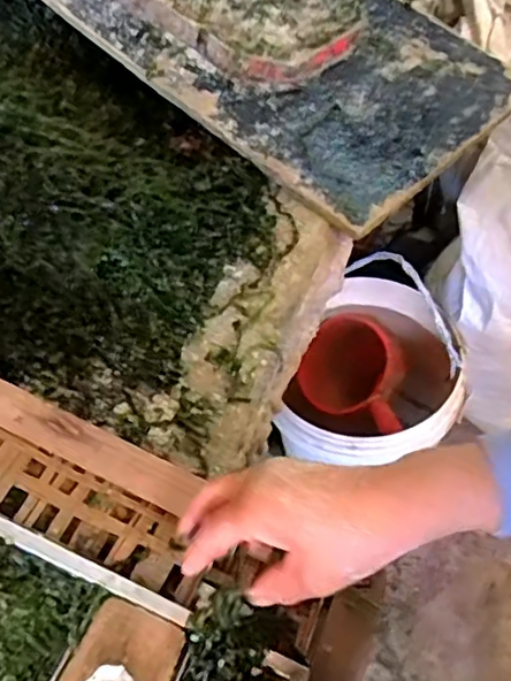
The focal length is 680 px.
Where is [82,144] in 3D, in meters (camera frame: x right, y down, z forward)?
(-0.167, -0.189, 0.647)

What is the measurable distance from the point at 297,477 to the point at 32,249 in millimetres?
346

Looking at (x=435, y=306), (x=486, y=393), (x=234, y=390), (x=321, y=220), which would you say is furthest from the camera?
(x=486, y=393)

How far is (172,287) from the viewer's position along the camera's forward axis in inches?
24.85

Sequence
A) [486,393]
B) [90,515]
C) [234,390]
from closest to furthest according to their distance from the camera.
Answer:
[90,515] → [234,390] → [486,393]

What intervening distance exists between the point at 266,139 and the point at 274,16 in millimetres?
201

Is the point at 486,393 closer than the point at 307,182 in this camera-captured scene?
No

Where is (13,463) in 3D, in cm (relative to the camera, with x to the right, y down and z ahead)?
(-16.4, 8.3, 46.5)

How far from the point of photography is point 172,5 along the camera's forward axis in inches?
31.44

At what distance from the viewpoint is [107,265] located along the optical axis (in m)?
0.604

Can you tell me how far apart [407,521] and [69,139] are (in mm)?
486

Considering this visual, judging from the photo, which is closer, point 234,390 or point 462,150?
point 234,390

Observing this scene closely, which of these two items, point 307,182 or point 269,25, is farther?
point 269,25

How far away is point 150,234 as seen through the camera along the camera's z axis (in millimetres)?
635

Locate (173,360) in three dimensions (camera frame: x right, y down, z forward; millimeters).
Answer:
(-72, 17, 593)

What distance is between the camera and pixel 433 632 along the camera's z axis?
1.185 m

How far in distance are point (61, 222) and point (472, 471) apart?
0.414 metres

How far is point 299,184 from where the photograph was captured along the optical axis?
2.254ft

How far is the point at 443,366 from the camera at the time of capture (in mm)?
1165

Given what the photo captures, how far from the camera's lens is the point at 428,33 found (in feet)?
2.746

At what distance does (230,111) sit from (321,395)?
575 millimetres

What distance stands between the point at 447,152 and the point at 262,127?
0.203 m

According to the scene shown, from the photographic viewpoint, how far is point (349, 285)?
3.879 ft
